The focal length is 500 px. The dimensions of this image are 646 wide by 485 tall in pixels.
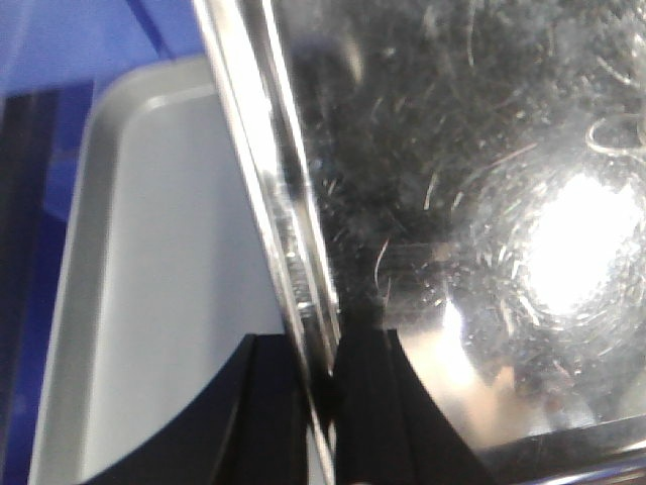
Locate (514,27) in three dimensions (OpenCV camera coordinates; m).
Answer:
(0.049, -0.046, 0.120)

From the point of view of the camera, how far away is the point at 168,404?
0.20 metres

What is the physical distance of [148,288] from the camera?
0.23 metres

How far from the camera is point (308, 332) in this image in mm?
105

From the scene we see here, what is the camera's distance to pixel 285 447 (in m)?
0.07

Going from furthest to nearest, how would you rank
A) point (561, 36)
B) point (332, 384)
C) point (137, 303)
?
1. point (137, 303)
2. point (561, 36)
3. point (332, 384)

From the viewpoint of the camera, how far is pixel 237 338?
0.21 m

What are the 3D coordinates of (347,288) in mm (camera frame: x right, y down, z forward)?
(10, 18, 133)

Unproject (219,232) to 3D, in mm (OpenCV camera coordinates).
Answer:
(-43, 6, 231)

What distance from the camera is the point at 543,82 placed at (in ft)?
0.41

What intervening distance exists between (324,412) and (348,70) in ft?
0.26

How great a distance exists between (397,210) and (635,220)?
6.4cm

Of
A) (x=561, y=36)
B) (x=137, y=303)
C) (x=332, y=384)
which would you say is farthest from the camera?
(x=137, y=303)

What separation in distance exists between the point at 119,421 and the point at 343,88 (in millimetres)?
164

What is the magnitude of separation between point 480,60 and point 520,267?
2.16 inches

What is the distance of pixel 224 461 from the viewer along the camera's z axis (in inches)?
2.62

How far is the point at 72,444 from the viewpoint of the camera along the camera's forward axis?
0.645 feet

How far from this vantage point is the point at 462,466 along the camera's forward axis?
66mm

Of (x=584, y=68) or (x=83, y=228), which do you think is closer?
(x=584, y=68)

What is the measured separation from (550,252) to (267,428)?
3.65 inches

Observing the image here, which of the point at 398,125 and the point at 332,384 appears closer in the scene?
the point at 332,384

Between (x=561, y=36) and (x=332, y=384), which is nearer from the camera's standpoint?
(x=332, y=384)

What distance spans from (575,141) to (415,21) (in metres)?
0.05
